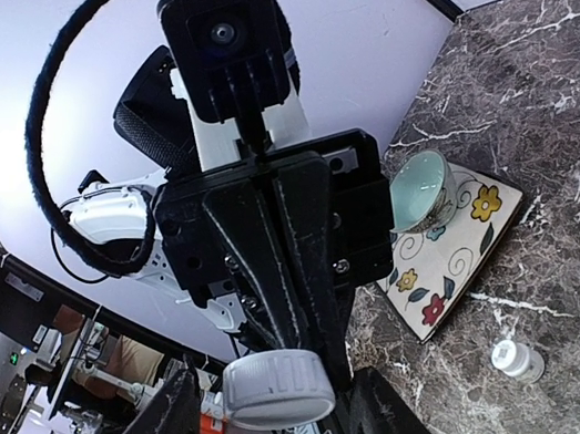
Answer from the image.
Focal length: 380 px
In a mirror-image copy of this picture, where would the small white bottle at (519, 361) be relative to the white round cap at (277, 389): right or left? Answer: left
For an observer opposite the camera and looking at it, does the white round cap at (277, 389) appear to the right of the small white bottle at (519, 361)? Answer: yes
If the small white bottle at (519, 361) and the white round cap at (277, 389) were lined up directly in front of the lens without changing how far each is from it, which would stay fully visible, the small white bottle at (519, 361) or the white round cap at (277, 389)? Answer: the white round cap
